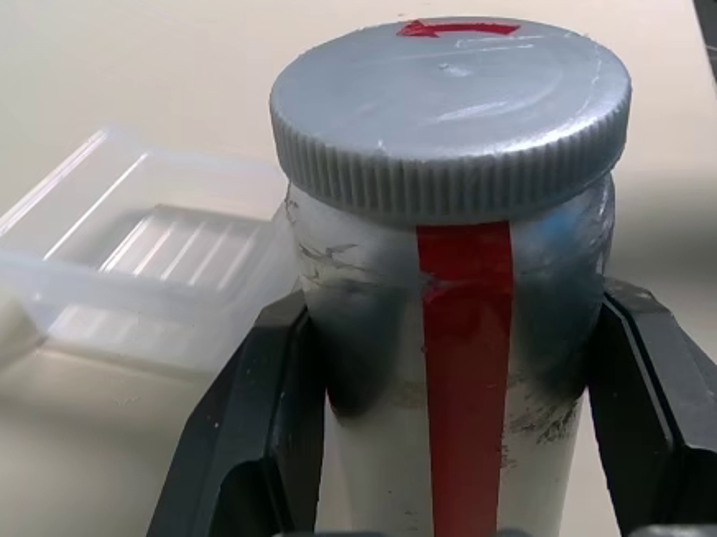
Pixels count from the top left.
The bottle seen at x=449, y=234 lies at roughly 82 millimeters from the camera.
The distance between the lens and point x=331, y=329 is 101 millimeters.
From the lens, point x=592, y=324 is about 103 millimeters away.
